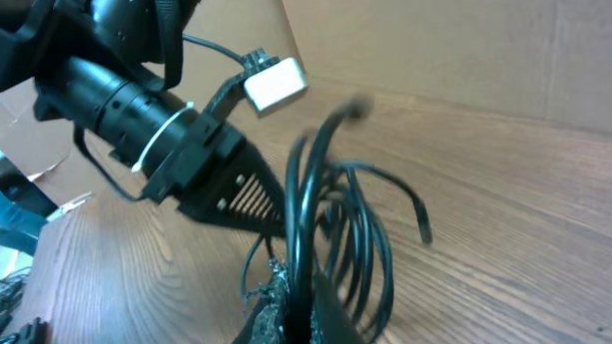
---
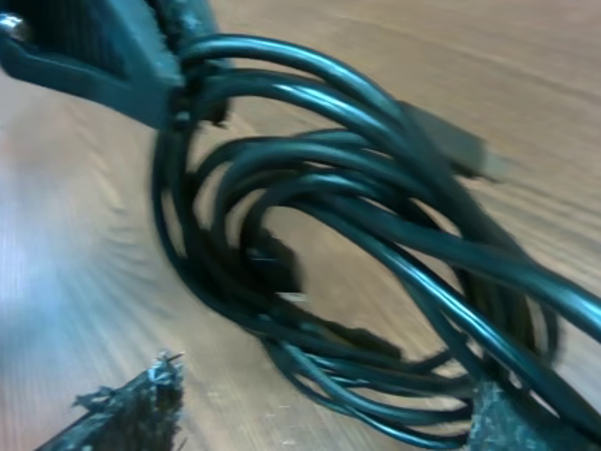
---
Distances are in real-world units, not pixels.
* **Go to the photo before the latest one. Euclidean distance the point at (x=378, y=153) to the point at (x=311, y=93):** 15in
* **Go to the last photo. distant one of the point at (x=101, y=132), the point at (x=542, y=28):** the point at (x=101, y=132)
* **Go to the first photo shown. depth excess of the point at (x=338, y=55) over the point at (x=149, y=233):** 8in
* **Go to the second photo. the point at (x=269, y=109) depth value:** 21in
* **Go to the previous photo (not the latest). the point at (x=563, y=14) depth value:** 15in
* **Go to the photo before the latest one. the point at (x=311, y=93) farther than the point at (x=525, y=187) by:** 19in
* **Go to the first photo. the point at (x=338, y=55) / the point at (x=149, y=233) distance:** 23in
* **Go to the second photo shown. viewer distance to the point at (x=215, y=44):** 4in
